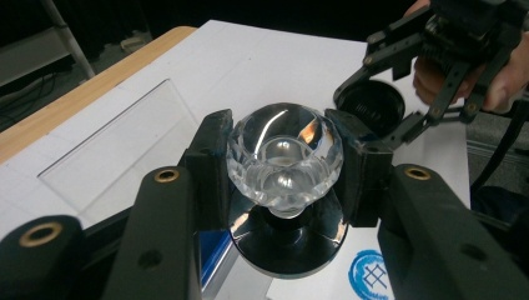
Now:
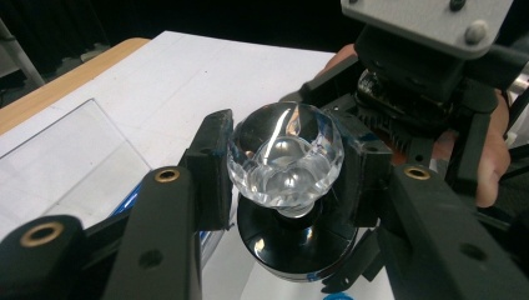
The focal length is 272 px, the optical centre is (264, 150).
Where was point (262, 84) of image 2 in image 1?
[302, 71]
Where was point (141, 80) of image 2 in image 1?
[192, 65]
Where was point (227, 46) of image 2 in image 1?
[268, 35]
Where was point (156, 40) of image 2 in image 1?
[202, 29]
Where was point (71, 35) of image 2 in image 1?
[113, 22]
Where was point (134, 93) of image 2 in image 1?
[186, 76]
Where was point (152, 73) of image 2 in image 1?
[201, 59]
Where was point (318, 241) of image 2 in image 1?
moved
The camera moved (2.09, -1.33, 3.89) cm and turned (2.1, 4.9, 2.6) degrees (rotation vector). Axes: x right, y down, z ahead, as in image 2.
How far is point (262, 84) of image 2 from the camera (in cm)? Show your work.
Same point in image 1: (302, 71)
Lens distortion: small
With the camera's turn undone = (302, 71) rotated by (-2.1, -4.9, -2.6) degrees = (275, 81)
Parallax in x = 275 − 262 = 13 px
Pixels from centre = 275 − 264 = 11 px
Depth = (focal length × move right − pixels from centre × move ahead) ÷ parallax = (272 × 2.09 − 11 × 3.89) ÷ 13 = (568.48 − 42.79) ÷ 13 = 525.69 ÷ 13 = 40.4 cm
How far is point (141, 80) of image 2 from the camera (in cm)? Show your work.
Same point in image 1: (192, 65)
Lens distortion: small
With the camera's turn undone = (192, 65) rotated by (-2.1, -4.9, -2.6) degrees = (164, 78)
Parallax in x = 164 − 141 = 23 px
Pixels from centre = 164 − 264 = -100 px
Depth = (focal length × move right − pixels from centre × move ahead) ÷ parallax = (272 × 2.09 − (-100) × 3.89) ÷ 23 = (568.48 − (-389)) ÷ 23 = 957.48 ÷ 23 = 41.6 cm
